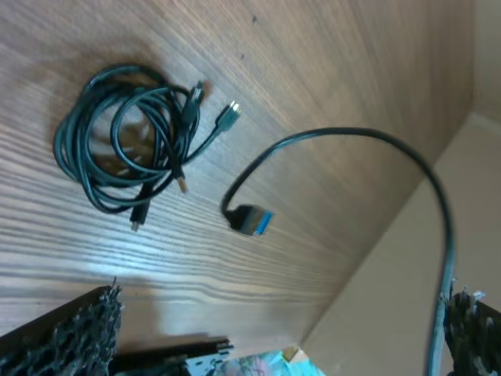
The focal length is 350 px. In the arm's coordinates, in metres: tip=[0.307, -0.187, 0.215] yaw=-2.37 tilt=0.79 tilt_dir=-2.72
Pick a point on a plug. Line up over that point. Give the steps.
Plug: at (239, 216)
Spot straight below the gripper: (43, 71)
Gap right in the image: about 0.135 m
Gap up in the image: about -0.222 m
Image right, in the arm's axes = (cos(yaw), sin(yaw)) = (cos(-2.37), sin(-2.37)) = (-0.717, -0.697)
Image up, in the arm's axes = (-sin(yaw), cos(yaw)) = (0.697, -0.717)
Move = gap right * image right + gap up * image up = 0.135 * (-0.717, -0.697) + (-0.222) * (0.697, -0.717) = (-0.252, 0.065) m
New position = tip + move = (0.307, -0.187) + (-0.252, 0.065) = (0.055, -0.122) m
Length of the move = sqrt((-0.252)^2 + 0.065^2) = 0.260 m
Lined up before moving (within 0.02 m)? 0.260 >= 0.02, so no
